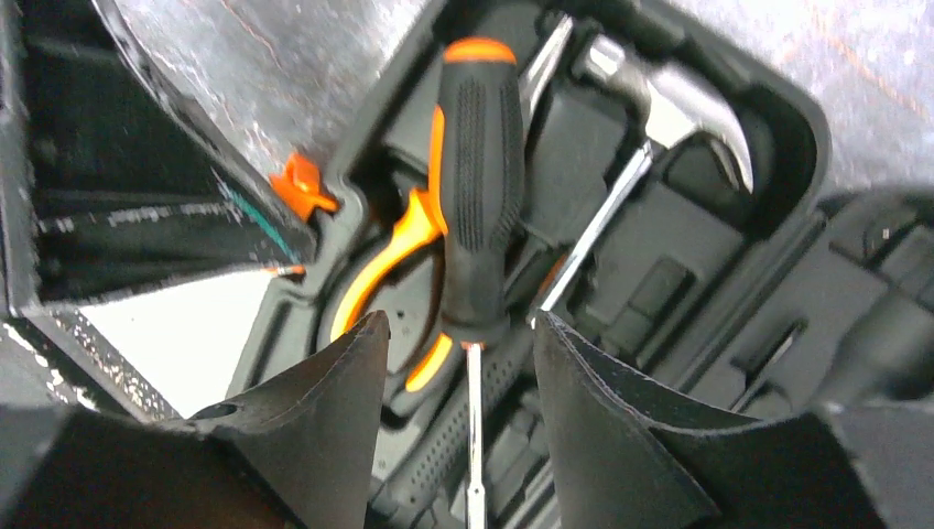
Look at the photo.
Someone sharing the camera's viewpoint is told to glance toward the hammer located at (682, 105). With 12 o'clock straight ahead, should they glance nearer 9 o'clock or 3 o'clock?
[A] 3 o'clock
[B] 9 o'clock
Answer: [A] 3 o'clock
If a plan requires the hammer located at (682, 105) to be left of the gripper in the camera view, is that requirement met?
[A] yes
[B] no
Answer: [B] no
